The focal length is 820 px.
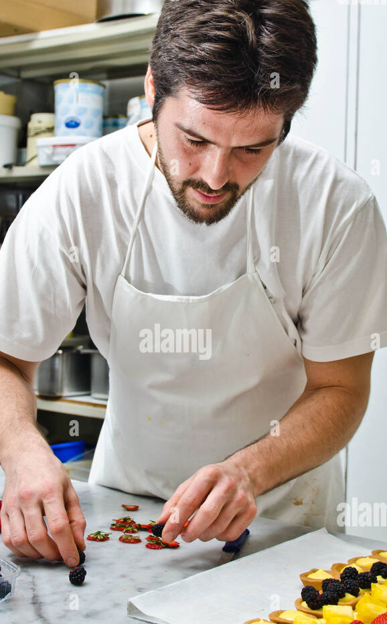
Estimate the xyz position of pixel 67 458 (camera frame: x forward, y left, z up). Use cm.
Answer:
(303, 47, -55)

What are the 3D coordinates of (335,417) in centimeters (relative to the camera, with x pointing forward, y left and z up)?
(149, -26, -19)

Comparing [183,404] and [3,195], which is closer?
[183,404]

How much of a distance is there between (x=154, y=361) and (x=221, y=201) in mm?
362

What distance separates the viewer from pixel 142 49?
3049 mm

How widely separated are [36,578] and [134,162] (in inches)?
31.6

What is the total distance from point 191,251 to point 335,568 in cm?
65

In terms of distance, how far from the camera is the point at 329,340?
1542mm

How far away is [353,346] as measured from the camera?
1.54 meters

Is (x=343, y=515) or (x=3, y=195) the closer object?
(x=343, y=515)

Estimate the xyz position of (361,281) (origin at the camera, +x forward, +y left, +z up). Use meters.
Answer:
(1.55, -0.31, 0.06)

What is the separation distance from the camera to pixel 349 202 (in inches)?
60.9

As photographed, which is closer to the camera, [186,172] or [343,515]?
[186,172]

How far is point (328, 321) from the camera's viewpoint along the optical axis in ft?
5.04

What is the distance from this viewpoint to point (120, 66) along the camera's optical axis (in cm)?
336

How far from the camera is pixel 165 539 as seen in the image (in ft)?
3.77

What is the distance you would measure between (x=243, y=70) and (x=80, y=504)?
80cm

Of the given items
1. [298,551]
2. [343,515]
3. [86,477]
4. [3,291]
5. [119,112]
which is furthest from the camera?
[119,112]

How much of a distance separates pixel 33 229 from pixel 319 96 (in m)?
1.22

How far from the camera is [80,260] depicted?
155cm

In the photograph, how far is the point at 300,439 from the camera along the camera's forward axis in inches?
56.0

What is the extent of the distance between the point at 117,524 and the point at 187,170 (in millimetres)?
596

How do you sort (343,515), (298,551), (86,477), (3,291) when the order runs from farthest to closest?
1. (86,477)
2. (343,515)
3. (3,291)
4. (298,551)
